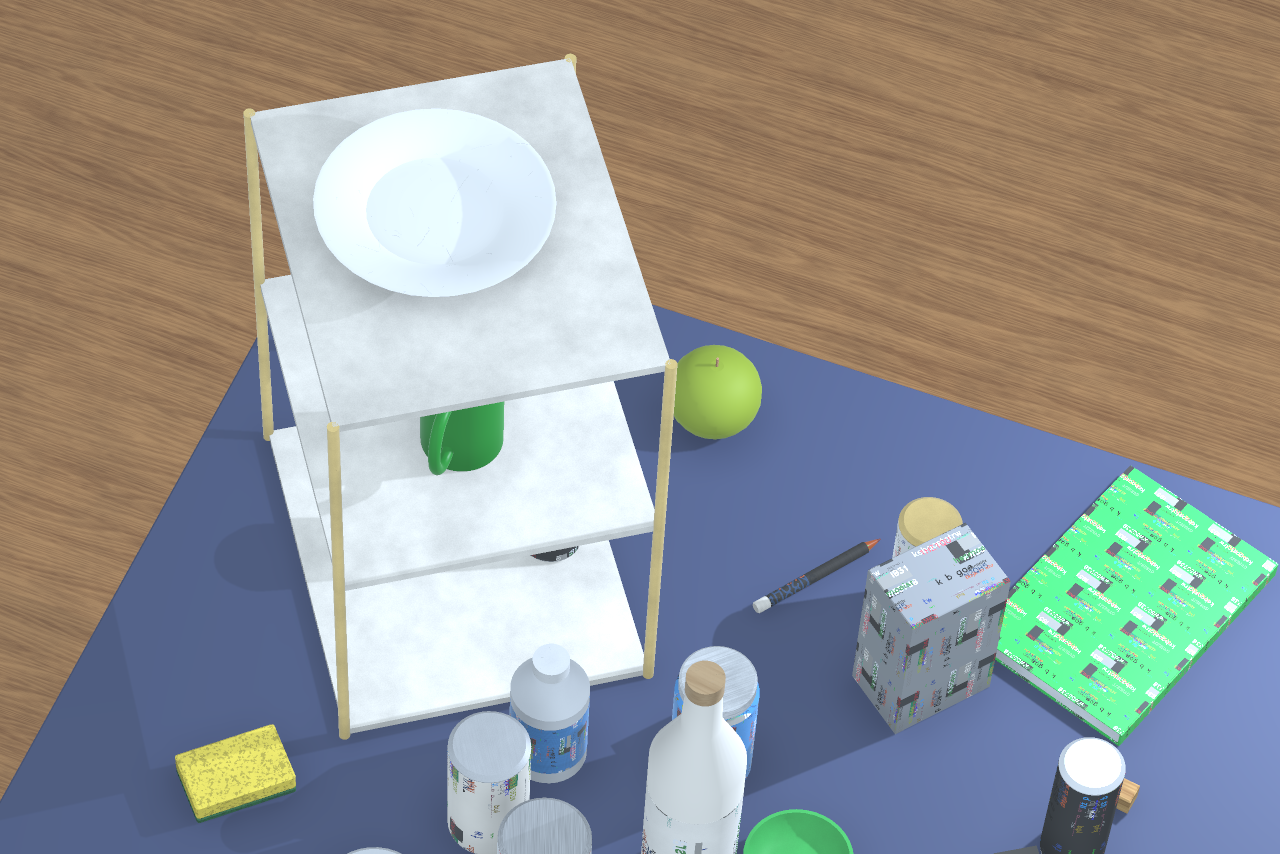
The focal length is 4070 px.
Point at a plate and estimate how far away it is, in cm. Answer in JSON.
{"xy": [434, 202], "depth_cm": 312.6}
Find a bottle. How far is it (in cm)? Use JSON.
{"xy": [695, 774], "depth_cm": 309.8}
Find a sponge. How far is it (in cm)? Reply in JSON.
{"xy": [235, 773], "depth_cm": 329.6}
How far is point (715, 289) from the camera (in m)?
4.58
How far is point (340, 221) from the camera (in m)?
3.10
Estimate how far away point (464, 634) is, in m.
3.40
